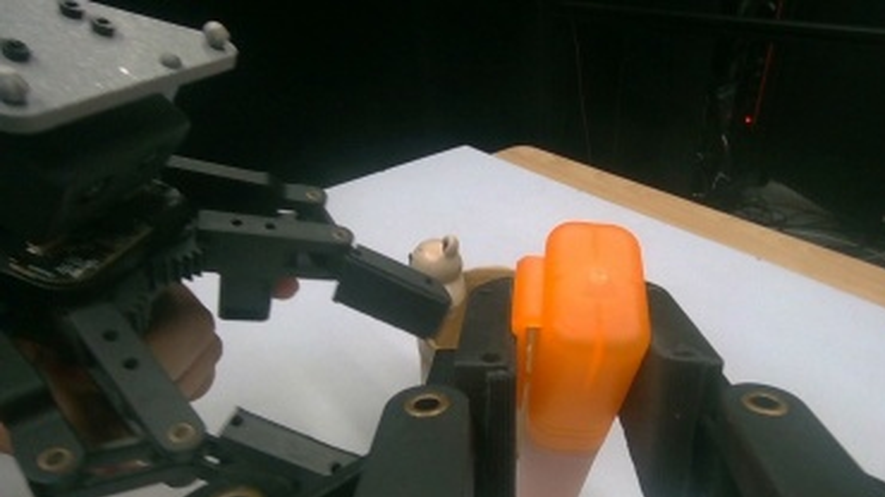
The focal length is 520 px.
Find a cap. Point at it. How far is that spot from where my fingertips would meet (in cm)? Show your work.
Where the fingertips would meet: pixel (548, 317), depth ≈ 11.2 cm
Cap: pixel (582, 323), depth ≈ 7.9 cm
Ahead = object depth - fingertip depth = 7.9 - 11.2 = -3.3 cm
Right of the fingertips ≈ 0.3 cm
Down from the fingertips ≈ -0.1 cm
Total distance = sqrt(ahead^2 + right^2 + down^2) = sqrt((-3.3)^2 + 0.3^2 + (-0.1)^2) = 3.3 cm
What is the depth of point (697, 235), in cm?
51.3
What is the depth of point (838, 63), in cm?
162.2
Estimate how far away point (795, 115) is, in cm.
182.6
